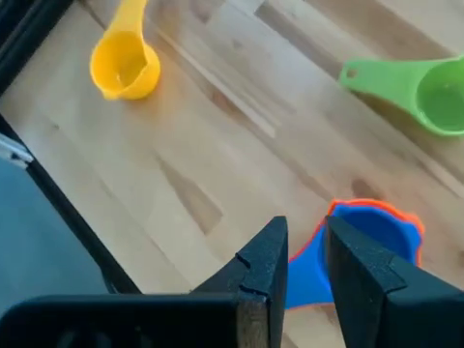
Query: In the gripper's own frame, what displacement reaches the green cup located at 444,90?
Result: 14.3 cm to the right, 2.7 cm up and 20.4 cm forward
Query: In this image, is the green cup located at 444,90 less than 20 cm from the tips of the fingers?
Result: no
